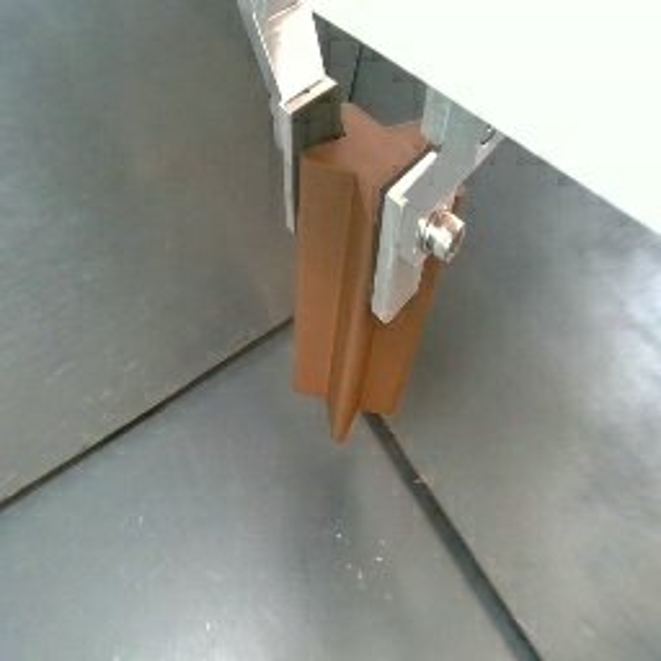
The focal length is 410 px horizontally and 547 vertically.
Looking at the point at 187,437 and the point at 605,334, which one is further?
the point at 187,437

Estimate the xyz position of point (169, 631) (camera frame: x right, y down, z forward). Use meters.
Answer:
(-0.078, 0.114, 0.204)

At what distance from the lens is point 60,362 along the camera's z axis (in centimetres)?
22.5

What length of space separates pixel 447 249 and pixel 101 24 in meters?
0.22

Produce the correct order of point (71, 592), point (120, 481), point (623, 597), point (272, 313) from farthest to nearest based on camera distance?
point (272, 313), point (120, 481), point (71, 592), point (623, 597)

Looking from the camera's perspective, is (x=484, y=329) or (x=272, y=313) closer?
(x=484, y=329)

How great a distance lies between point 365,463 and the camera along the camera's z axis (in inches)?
9.97

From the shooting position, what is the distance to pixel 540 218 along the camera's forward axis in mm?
220

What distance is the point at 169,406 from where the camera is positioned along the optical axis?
26.0 cm

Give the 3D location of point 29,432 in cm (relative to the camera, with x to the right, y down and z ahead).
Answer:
(-16.2, 4.1, 22.1)

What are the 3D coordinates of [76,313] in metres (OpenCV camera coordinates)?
(-0.139, -0.008, 0.226)

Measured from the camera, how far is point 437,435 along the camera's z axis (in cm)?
23.6

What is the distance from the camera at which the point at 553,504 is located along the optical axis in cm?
20.3

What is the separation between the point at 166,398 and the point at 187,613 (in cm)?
9.9

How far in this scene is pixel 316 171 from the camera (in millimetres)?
136

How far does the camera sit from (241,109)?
0.845ft

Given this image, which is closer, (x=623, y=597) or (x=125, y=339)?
(x=623, y=597)

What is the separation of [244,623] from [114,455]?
108mm

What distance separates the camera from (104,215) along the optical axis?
0.23m

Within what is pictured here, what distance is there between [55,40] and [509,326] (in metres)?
0.27

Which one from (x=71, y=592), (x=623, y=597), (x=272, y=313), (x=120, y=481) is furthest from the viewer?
(x=272, y=313)

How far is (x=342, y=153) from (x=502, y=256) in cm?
13.1

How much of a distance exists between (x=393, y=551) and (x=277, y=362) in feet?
0.39
